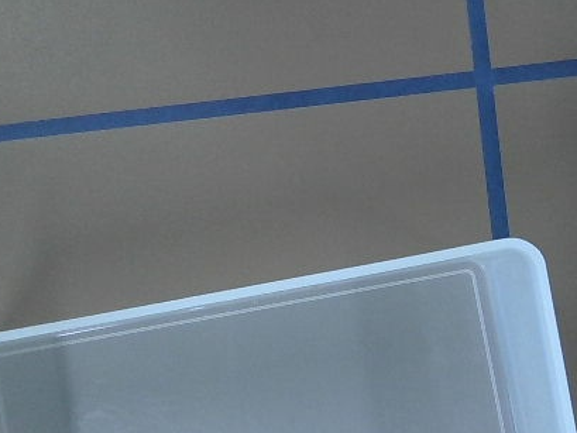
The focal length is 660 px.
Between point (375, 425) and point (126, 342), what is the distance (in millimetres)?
155

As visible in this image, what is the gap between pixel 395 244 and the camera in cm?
38.1

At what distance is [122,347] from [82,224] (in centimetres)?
7.7

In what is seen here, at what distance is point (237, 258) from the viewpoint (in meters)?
0.39

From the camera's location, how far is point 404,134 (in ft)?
1.25

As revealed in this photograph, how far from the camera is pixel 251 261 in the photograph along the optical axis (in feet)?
1.28

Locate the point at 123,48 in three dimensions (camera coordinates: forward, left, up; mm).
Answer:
(405, 99, 101)

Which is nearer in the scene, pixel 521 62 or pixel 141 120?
pixel 521 62

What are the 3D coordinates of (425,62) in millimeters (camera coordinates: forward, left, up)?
(382, -80, 91)

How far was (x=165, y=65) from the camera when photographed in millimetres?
401

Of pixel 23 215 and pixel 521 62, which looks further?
pixel 23 215

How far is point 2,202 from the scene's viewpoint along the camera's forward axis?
411 millimetres

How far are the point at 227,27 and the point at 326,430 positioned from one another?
24.5cm

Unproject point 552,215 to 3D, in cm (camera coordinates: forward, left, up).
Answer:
(37.0, -15.3, 0.1)

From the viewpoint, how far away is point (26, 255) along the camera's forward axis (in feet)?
1.34

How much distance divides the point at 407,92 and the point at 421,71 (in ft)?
0.05

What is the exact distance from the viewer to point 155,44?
0.40 meters

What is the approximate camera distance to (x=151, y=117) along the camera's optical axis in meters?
0.40

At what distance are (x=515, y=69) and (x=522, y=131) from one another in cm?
3.7

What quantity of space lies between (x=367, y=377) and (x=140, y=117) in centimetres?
20.5
